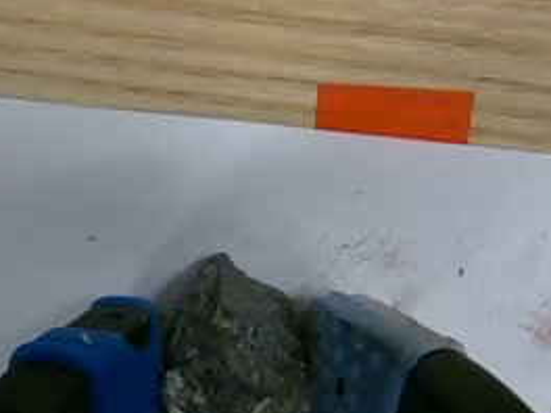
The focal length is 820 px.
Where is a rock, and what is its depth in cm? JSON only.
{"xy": [236, 361], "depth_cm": 12.3}
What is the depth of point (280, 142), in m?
0.110
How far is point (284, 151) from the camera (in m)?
0.111
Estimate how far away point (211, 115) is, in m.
0.109
